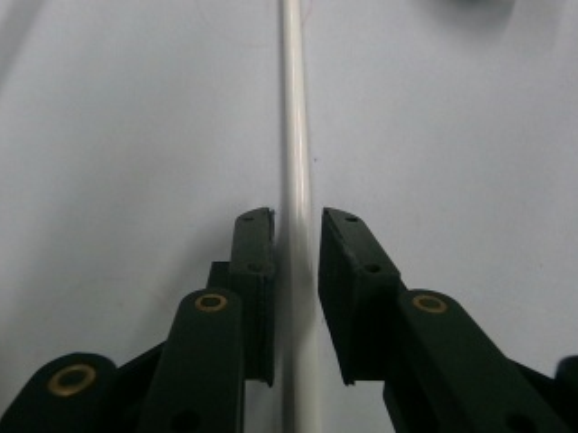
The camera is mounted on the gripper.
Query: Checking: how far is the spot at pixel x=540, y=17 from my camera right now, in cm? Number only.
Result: 14.6
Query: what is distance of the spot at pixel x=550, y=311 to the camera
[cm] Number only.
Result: 13.1
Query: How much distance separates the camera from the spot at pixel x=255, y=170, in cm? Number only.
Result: 12.2
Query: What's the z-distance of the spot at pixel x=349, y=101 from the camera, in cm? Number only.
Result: 13.0
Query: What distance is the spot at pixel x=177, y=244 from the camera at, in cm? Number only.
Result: 11.5
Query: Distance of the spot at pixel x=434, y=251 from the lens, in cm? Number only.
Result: 12.7
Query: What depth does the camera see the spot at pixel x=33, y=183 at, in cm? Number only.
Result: 11.1
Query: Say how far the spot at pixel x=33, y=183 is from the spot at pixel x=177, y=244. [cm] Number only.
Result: 4.7
